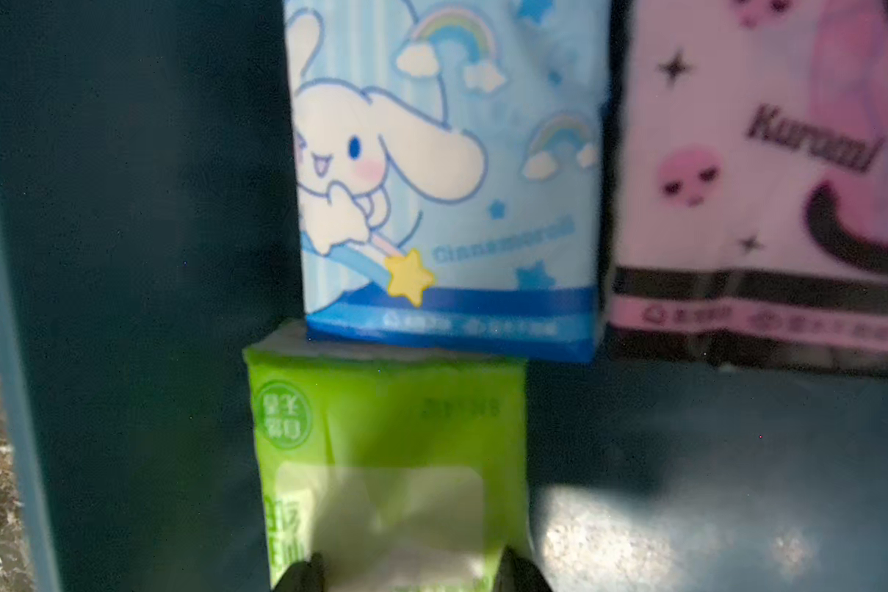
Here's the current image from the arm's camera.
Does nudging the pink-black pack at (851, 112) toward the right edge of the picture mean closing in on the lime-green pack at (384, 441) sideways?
No.
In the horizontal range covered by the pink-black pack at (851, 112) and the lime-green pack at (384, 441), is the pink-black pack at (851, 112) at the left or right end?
Right.
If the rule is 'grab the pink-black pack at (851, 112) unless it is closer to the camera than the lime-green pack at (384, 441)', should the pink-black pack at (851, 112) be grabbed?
No.
